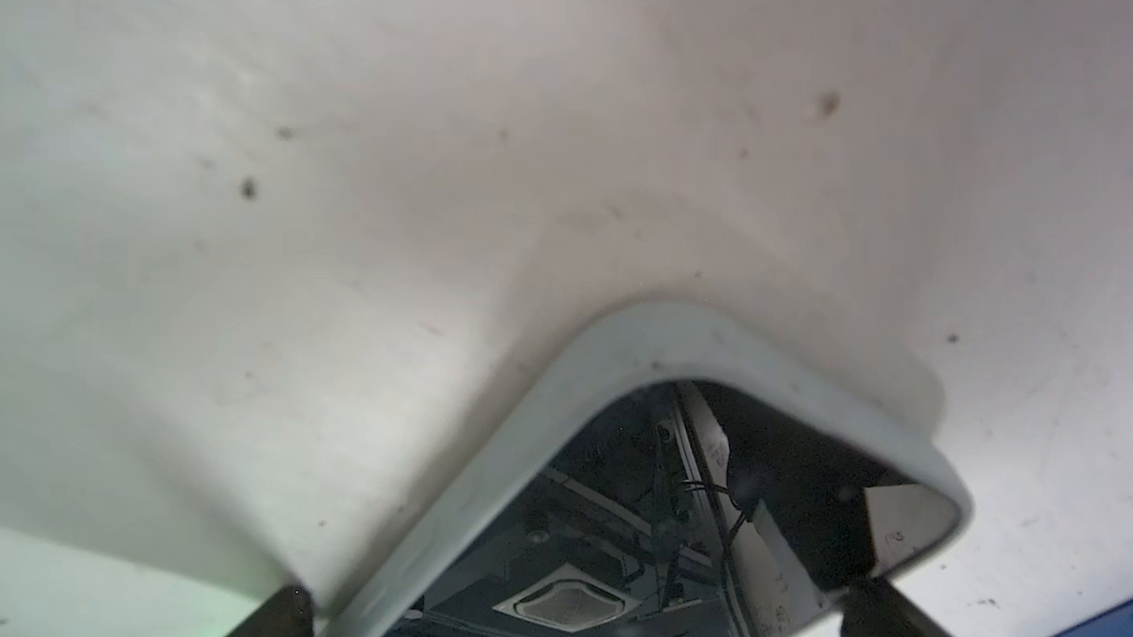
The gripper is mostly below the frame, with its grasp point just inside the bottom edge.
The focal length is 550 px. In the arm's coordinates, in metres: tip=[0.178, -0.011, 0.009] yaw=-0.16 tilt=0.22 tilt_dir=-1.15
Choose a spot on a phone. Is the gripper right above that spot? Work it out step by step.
Phone: at (615, 538)
Spot straight below the gripper: (576, 618)
Gap right in the image ≈ 0.005 m
Gap up in the image ≈ 0.024 m
Image right, in the arm's axes = (cos(yaw), sin(yaw)) = (cos(-0.16), sin(-0.16)) = (0.987, -0.159)
Image up, in the arm's axes = (-sin(yaw), cos(yaw)) = (0.159, 0.987)
Move = gap right × image right + gap up × image up = 0.005 × (0.987, -0.159) + 0.024 × (0.159, 0.987) = (0.009, 0.023) m
Goal = tip + move = (0.178, -0.011) + (0.009, 0.023) = (0.187, 0.012) m
Length of the move = √(0.009² + 0.023²) = 0.025 m
Lined up (within 0.02 m)? 0.025 ≥ 0.02, so no
